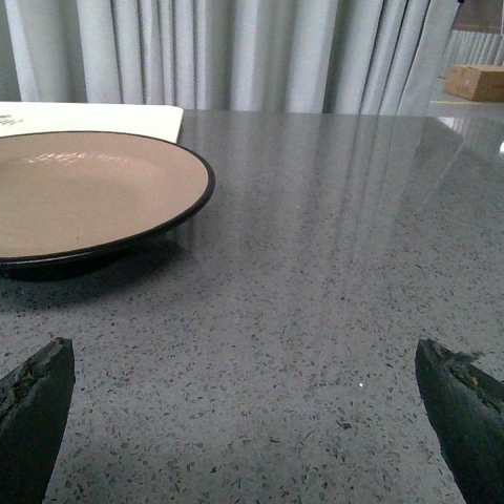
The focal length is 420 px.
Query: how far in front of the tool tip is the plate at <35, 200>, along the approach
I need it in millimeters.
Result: 210mm
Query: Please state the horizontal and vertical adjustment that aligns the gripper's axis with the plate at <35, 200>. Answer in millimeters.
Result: Left 131mm, then down 47mm
